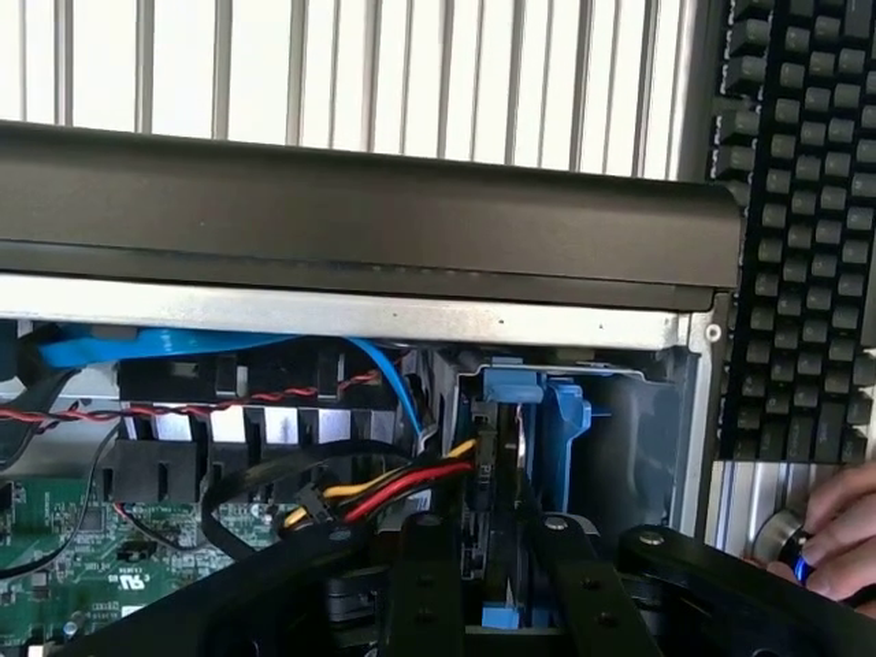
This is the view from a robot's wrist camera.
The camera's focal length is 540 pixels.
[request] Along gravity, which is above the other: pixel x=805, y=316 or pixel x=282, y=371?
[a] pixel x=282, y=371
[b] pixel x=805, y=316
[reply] a
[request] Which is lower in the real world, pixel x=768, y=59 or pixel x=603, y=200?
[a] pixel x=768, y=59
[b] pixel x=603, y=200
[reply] a
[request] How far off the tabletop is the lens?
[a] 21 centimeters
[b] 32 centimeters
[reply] b
